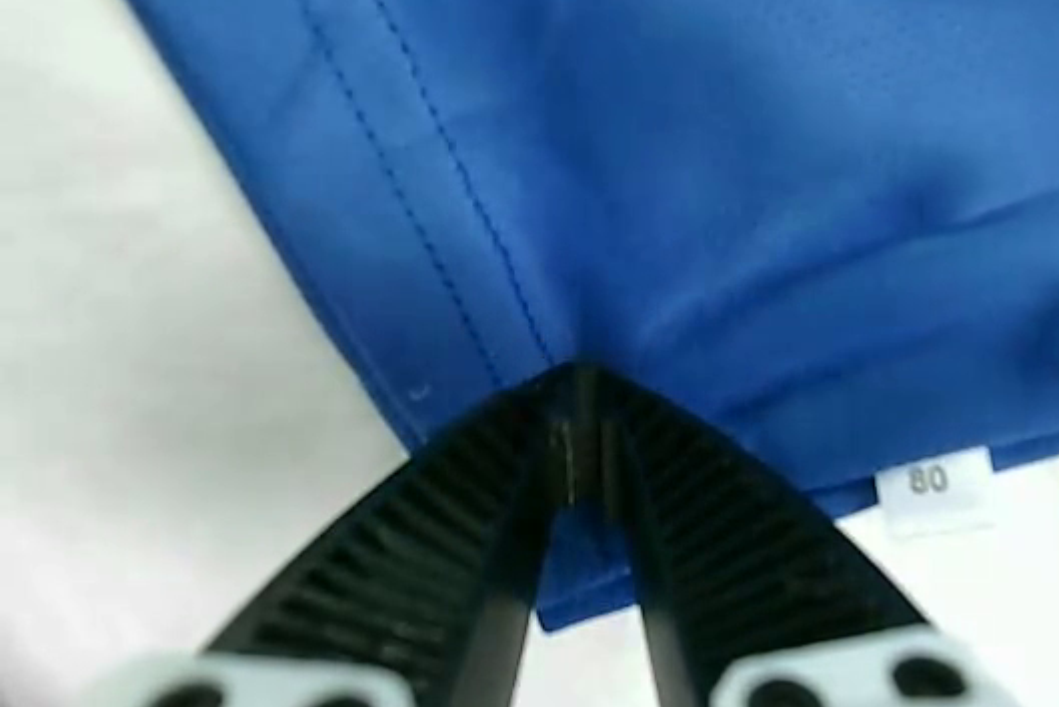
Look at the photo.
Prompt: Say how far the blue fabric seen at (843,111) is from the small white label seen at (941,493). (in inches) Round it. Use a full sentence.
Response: The segment joining the blue fabric seen at (843,111) and the small white label seen at (941,493) has a length of 2 in.

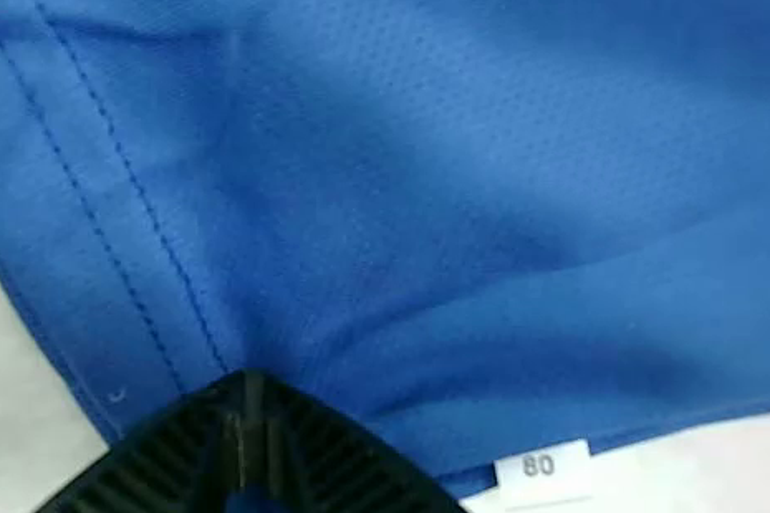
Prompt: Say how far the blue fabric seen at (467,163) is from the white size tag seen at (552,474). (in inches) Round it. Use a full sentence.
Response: The segment joining the blue fabric seen at (467,163) and the white size tag seen at (552,474) has a length of 2 in.

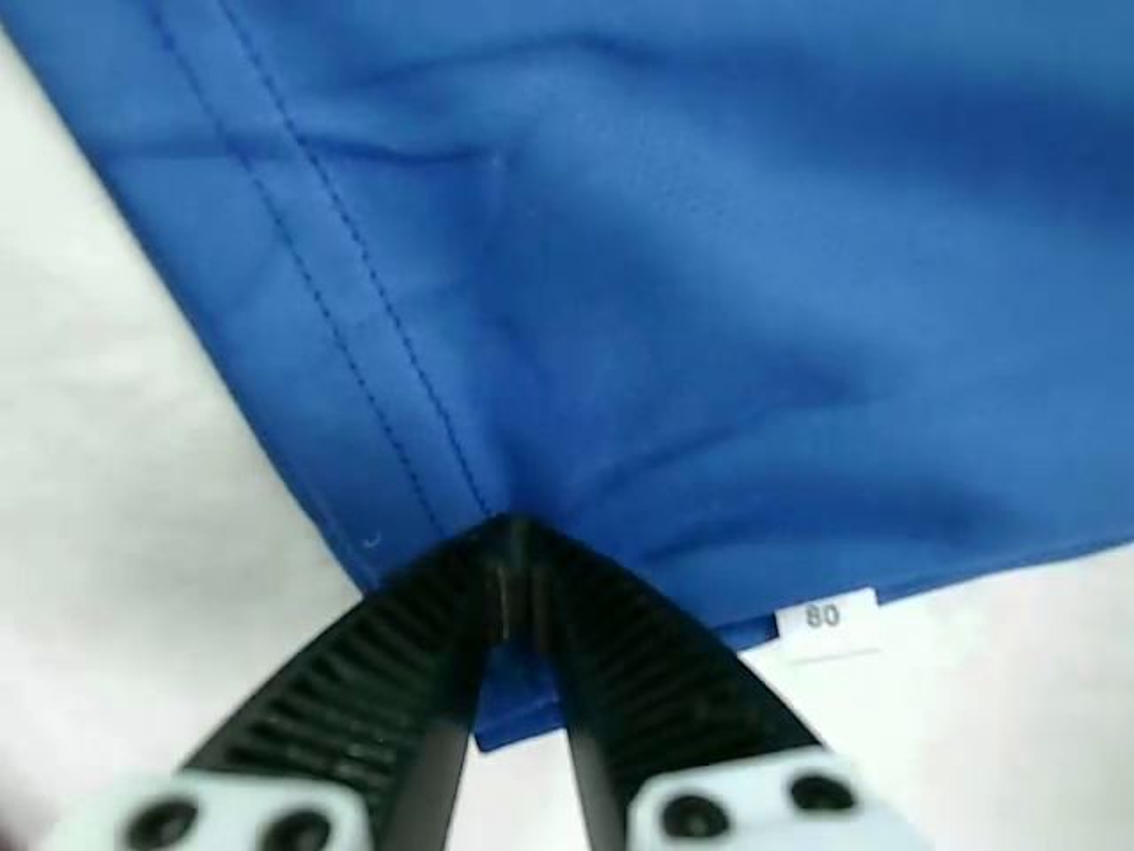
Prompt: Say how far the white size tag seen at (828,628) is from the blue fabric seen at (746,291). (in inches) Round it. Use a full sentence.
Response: The segment joining the white size tag seen at (828,628) and the blue fabric seen at (746,291) has a length of 2 in.

